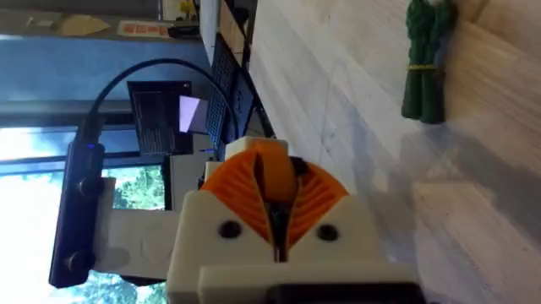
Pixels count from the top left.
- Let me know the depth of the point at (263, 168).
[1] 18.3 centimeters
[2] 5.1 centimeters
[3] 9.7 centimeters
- 1
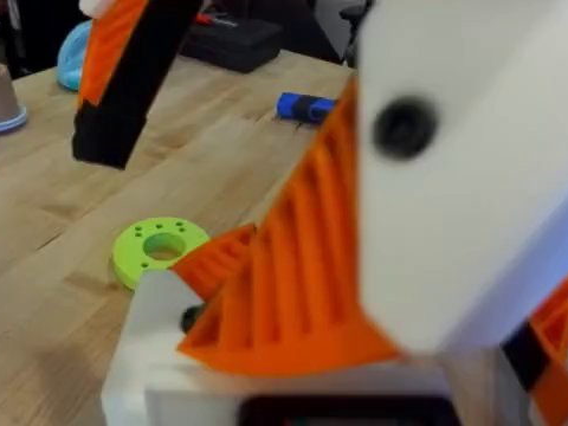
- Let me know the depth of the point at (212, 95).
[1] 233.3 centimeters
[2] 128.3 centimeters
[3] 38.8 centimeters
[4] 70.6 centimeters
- 4
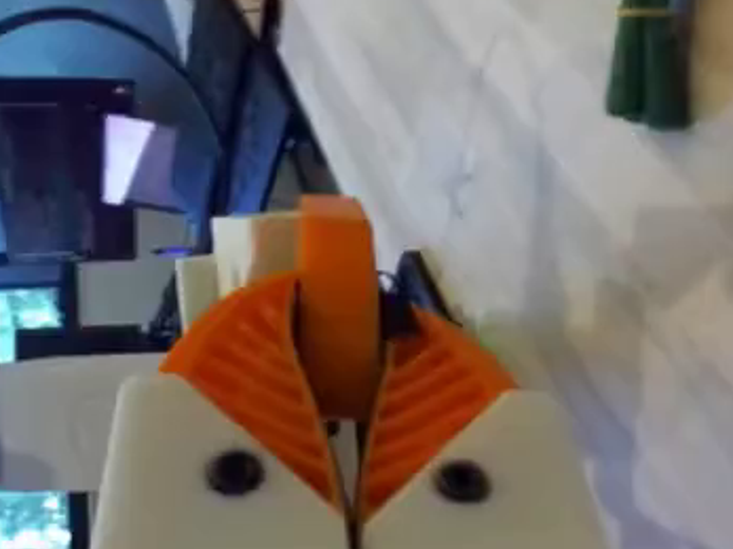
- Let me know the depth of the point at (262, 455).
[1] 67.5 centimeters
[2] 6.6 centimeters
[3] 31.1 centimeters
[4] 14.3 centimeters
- 4
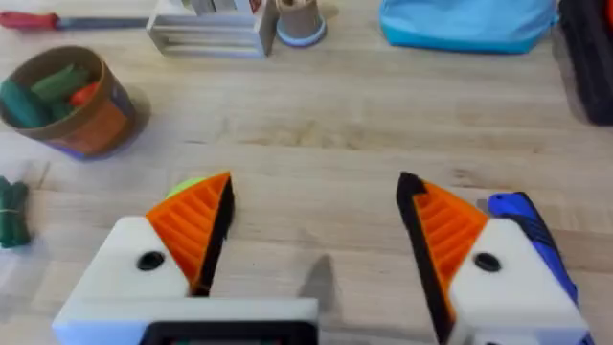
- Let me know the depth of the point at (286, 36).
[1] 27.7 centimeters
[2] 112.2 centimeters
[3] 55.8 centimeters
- 3
